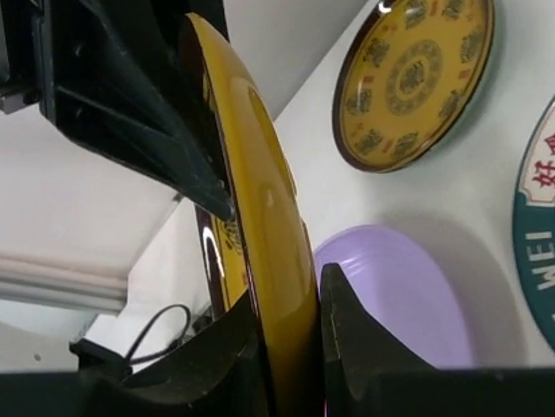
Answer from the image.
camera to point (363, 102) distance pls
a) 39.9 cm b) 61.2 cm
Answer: a
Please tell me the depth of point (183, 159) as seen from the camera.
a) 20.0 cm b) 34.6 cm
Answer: a
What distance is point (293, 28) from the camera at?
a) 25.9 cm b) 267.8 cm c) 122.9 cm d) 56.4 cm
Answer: d
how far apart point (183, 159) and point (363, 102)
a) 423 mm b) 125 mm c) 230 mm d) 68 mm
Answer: c
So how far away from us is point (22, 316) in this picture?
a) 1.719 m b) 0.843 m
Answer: b
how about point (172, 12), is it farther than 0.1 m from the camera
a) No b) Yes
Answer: b
